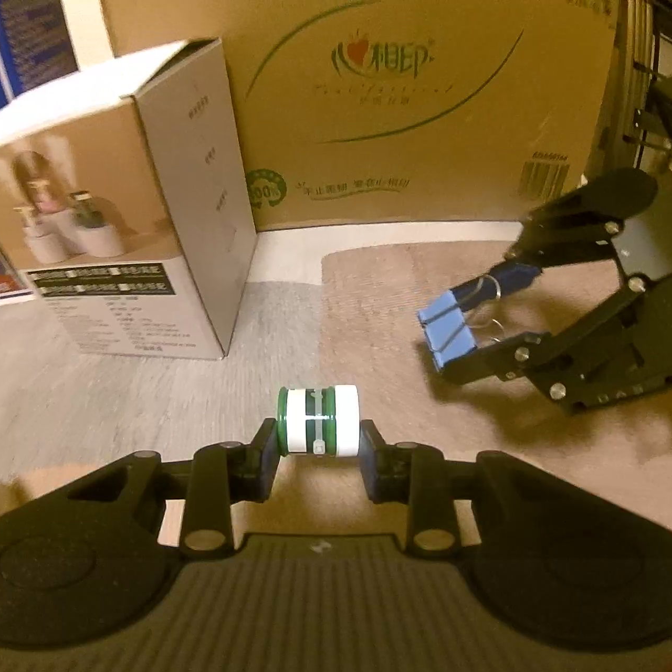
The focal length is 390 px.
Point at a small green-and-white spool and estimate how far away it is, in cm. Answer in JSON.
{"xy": [317, 420], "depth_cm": 14.2}
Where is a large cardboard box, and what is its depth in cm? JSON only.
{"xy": [373, 109], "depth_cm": 25.3}
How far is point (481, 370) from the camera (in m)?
0.181
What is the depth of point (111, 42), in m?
0.193
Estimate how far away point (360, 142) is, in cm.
27.6
